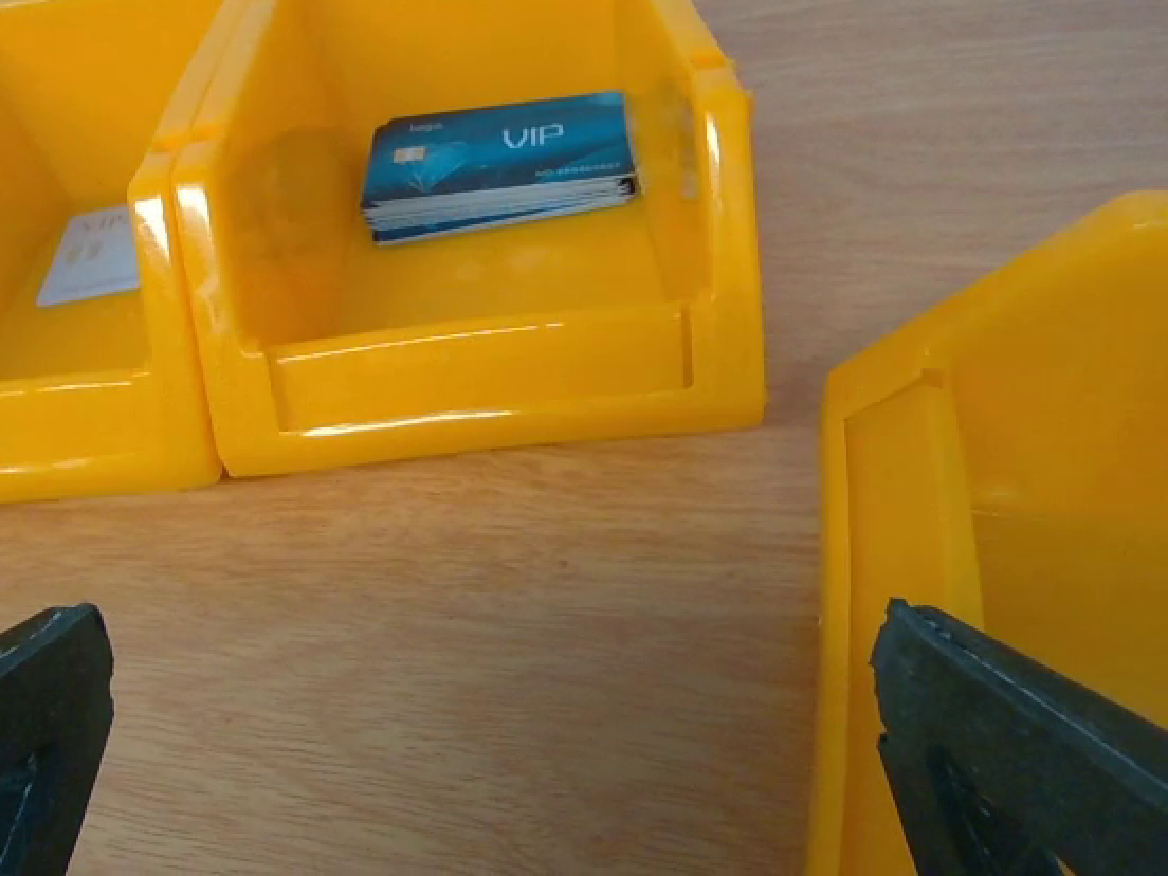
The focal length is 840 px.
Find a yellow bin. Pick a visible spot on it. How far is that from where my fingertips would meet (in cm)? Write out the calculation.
Where the fingertips would meet: pixel (490, 657), depth ≈ 9.5 cm
Yellow bin: pixel (597, 324), depth ≈ 17.5 cm
Ahead = object depth − fingertip depth = 17.5 − 9.5 = 8.0 cm
Right of the fingertips ≈ 2.3 cm
Down from the fingertips ≈ -4.2 cm
Straight-line distance = √(ahead² + right² + down²) = √(8.0² + 2.3² + (-4.2)²) = 9.3 cm
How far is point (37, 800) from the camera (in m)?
0.08
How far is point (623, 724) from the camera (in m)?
0.16
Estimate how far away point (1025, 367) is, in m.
0.14
